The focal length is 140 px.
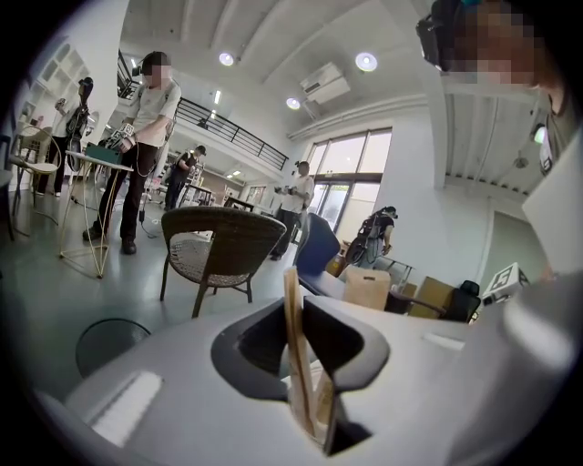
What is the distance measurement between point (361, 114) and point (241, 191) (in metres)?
5.530

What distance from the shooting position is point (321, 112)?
4246 mm

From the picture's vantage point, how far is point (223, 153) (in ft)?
14.003

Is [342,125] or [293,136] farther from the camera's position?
[293,136]

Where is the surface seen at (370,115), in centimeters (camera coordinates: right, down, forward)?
(227.6, -350.6, 306.2)

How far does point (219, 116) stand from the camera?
3654mm

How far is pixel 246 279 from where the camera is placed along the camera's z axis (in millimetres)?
590

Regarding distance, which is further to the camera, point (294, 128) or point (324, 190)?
point (294, 128)

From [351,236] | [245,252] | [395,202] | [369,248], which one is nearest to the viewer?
[245,252]

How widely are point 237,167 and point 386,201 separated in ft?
17.993

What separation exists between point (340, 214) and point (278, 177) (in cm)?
342.2

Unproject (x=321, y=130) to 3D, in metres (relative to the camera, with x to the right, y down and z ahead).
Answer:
(1.033, -3.908, 4.546)

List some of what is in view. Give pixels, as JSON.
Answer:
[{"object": "wooden toothbrush", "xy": [296, 346]}]

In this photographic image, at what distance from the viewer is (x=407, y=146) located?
2.305m

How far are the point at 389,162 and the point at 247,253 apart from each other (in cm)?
363.7

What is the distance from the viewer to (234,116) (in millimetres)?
3947

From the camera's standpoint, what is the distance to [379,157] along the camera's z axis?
10.037 feet

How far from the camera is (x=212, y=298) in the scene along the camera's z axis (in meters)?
0.839
